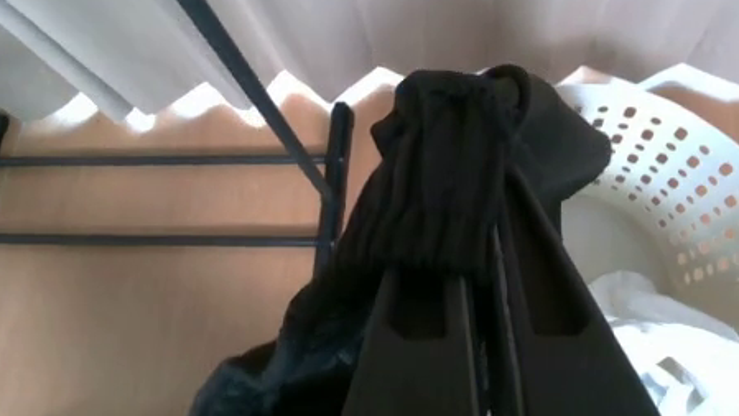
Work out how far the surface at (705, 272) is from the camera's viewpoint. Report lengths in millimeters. 722 millimeters.
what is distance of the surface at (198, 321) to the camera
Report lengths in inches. 38.8 inches.
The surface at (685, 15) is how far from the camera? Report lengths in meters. 0.786 meters.
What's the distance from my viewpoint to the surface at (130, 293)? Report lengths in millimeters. 1030 millimeters.
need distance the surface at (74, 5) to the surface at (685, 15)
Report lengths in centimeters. 95.1 centimeters.
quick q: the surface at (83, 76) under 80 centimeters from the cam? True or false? False.
